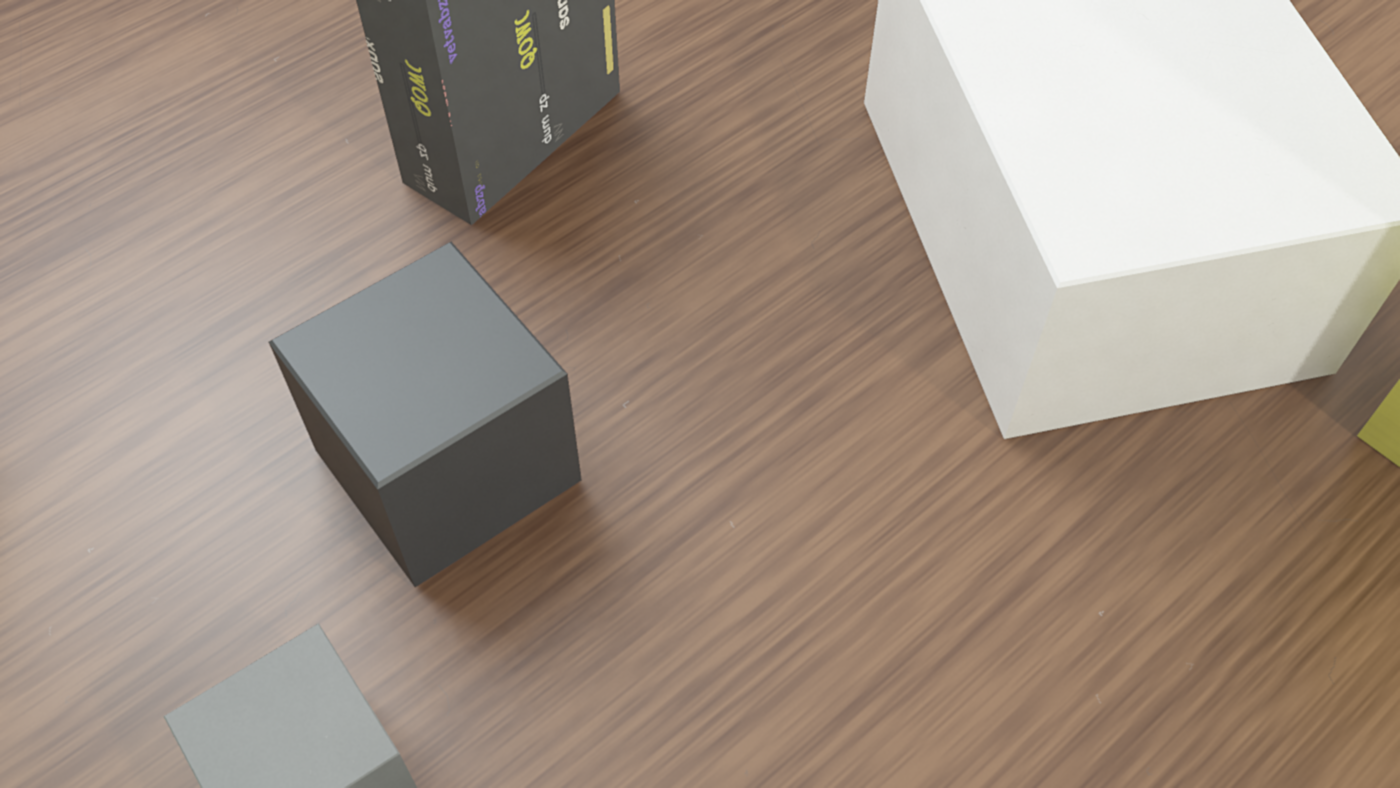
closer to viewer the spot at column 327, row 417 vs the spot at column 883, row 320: The spot at column 327, row 417
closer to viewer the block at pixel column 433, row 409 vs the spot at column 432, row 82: The block at pixel column 433, row 409
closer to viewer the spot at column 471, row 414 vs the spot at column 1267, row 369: The spot at column 471, row 414
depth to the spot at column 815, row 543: 32.7 cm
